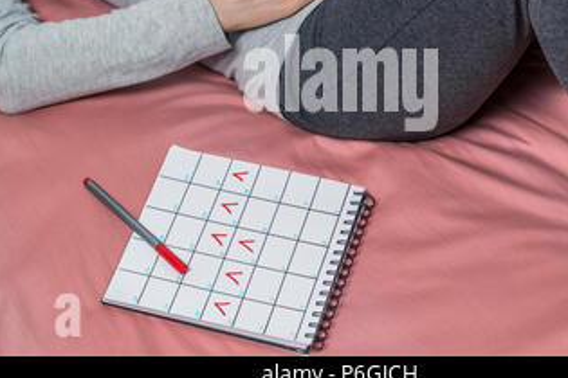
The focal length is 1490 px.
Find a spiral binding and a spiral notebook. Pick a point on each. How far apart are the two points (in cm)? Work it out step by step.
Spiral binding: pixel (339, 269), depth ~ 141.5 cm
Spiral notebook: pixel (244, 251), depth ~ 142.5 cm
Gap in the image plane ~ 9.3 cm
Depth gap = 142.5 - 141.5 = 1.0 cm
Total distance = sqrt(gap in the image plane**2 + depth gap**2) = sqrt(9.3**2 + 1.0**2) = 9.4 cm
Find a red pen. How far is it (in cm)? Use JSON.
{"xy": [136, 225], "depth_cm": 143.5}
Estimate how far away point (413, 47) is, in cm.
140.0
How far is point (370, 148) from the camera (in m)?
1.51
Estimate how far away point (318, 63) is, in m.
1.45
